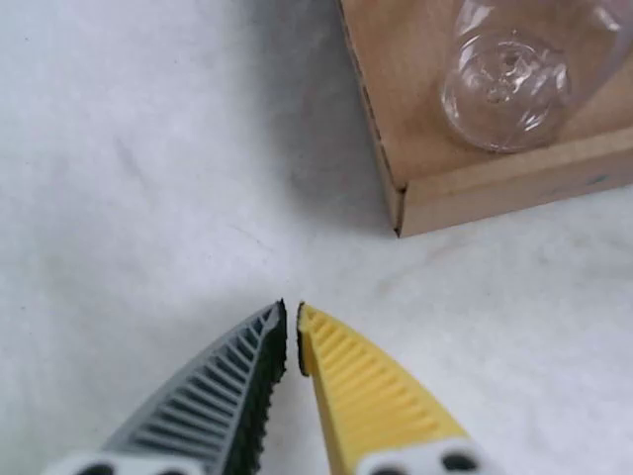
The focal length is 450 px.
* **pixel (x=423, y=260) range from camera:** 164 mm
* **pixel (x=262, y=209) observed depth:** 179 mm
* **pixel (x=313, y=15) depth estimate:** 194 mm
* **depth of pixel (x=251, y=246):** 175 mm
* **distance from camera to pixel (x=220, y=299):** 172 mm
